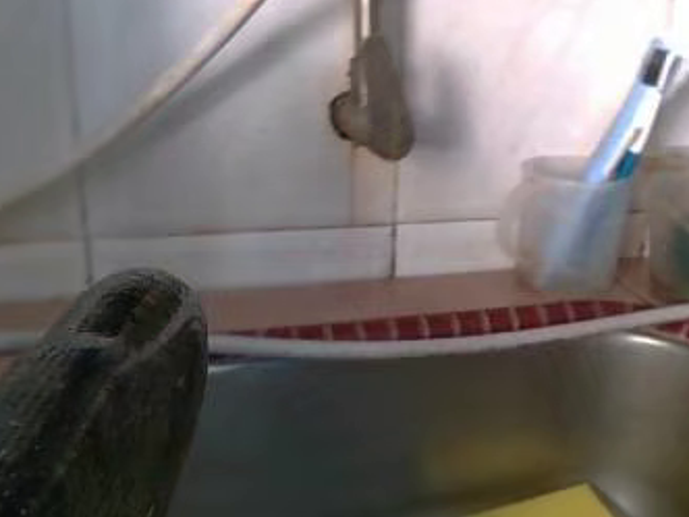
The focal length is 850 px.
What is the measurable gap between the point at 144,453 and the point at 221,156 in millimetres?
436

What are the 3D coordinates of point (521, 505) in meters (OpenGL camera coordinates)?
(0.113, -0.157, -0.527)

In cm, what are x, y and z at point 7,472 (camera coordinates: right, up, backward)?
(-2.5, -1.6, -6.4)

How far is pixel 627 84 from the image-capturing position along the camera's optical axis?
558 millimetres

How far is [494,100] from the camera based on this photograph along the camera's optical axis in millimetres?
539

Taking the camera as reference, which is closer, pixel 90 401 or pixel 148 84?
pixel 90 401

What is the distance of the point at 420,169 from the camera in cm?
54.3

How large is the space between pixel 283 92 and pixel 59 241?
15.8 centimetres

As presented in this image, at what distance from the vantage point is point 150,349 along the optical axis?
3.30 inches

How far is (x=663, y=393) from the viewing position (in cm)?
50.5

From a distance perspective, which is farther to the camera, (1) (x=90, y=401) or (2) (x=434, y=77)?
(2) (x=434, y=77)

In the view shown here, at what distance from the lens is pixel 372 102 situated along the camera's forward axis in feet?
1.464

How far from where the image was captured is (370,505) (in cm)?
50.7

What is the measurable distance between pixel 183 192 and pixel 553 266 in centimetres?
23.4

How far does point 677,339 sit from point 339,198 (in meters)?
0.228

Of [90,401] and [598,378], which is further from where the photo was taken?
[598,378]

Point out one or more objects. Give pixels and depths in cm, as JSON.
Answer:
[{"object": "sink", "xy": [316, 507], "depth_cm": 49.8}]

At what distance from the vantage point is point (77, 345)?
0.078 meters
